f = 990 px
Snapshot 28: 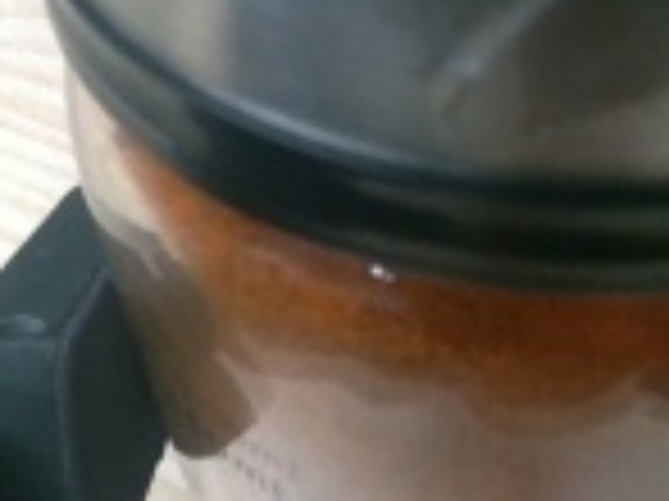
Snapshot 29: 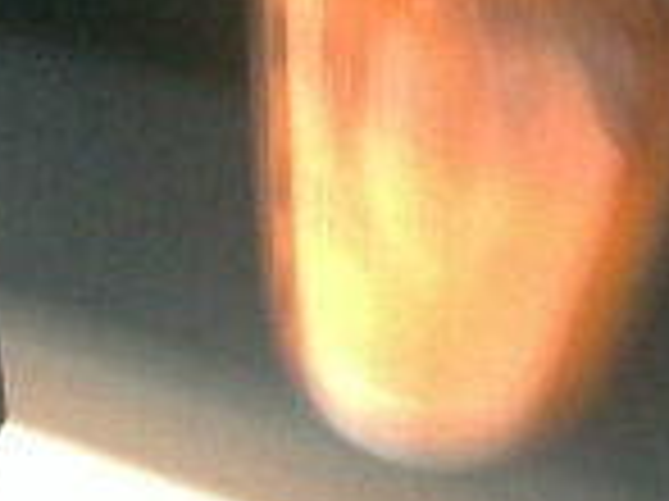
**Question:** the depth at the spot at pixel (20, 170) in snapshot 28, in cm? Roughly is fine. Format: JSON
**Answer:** {"estimate_cm": 26}

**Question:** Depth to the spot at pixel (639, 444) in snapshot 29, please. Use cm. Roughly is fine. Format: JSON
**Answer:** {"estimate_cm": 29}

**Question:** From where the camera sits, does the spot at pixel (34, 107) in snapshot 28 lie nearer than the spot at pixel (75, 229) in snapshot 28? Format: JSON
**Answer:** {"estimate": false}

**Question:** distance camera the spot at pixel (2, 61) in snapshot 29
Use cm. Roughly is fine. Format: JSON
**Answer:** {"estimate_cm": 40}

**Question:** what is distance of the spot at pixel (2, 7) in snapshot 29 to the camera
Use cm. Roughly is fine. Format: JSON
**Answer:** {"estimate_cm": 42}

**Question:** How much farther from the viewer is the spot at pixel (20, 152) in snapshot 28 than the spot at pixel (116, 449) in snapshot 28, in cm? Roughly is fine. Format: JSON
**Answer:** {"estimate_cm": 18}

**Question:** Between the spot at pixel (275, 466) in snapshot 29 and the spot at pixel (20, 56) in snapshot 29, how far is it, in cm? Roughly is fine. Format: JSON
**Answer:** {"estimate_cm": 19}

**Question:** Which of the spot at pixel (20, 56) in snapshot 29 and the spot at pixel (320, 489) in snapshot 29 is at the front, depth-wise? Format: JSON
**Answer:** {"estimate": "spot at pixel (320, 489) in snapshot 29"}

